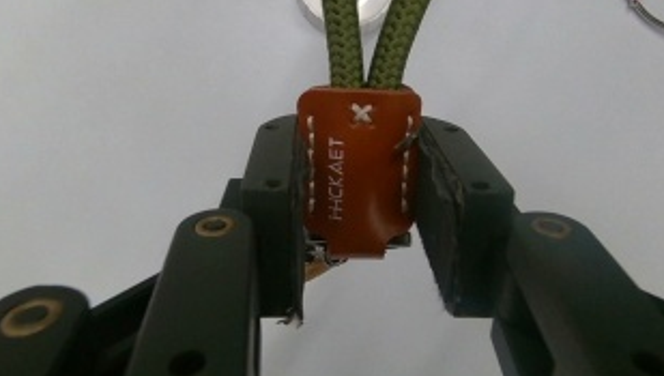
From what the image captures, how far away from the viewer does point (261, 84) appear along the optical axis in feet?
0.888

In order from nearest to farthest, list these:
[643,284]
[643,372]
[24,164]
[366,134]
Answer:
[643,372], [366,134], [24,164], [643,284]

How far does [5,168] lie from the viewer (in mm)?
257

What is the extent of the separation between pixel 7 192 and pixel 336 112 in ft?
0.797

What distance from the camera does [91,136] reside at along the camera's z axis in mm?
262

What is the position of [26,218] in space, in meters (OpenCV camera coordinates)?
(-0.169, 0.016, 0.256)

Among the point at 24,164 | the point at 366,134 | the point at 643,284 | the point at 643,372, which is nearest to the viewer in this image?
the point at 643,372

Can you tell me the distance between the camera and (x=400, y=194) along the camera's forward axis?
0.334 feet

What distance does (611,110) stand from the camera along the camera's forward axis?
286 mm

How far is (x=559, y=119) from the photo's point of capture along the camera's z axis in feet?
0.930

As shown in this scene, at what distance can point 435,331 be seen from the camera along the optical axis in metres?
0.271

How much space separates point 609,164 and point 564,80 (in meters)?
0.058

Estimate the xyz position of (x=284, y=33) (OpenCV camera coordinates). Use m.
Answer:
(-0.028, -0.092, 0.273)

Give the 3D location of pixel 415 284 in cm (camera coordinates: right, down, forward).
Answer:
(4.8, 5.5, 27.2)

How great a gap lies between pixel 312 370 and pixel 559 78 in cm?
22.8

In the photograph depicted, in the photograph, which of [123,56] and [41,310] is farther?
[123,56]

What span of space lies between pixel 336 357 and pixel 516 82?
19.5 cm

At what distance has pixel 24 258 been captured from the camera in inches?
10.05

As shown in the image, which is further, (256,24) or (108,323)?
(256,24)

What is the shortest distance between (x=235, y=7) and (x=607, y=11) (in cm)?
23.3

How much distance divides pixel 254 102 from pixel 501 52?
154 mm

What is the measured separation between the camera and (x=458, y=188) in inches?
3.19
